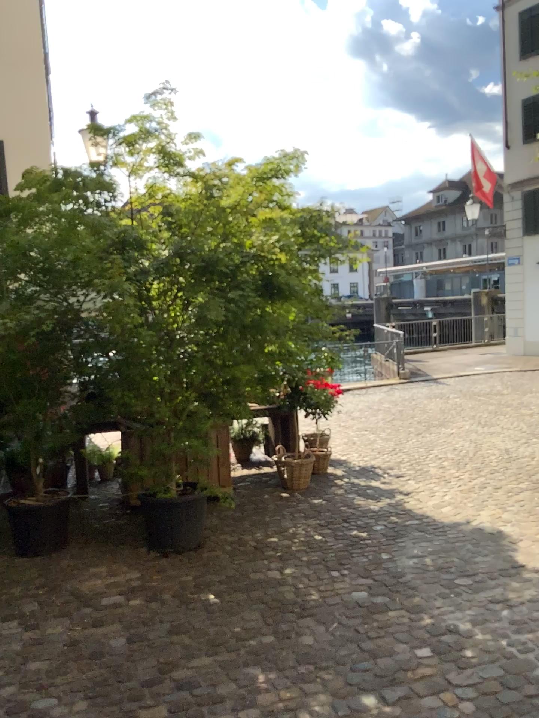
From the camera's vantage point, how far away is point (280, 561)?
3.99m

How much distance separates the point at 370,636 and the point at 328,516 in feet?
6.54

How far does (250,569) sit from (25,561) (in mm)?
1627

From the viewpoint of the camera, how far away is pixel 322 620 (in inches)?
124

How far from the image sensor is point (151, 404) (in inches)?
167

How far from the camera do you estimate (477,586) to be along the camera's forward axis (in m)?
3.45

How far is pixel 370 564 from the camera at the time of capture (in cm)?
387

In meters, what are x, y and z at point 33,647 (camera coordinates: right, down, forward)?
(-1.17, 1.44, 2.96)

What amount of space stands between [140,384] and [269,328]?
3.19 ft

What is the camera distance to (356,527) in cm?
462

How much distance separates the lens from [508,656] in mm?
2711

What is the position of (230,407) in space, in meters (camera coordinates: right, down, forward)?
(-0.30, 0.37, 4.40)

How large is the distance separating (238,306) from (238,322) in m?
0.13

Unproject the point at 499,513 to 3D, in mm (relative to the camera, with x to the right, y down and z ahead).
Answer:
(1820, 1244, 4754)

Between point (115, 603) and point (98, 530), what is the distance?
1.48m

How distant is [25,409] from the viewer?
4.22 m

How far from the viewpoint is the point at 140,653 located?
288 cm
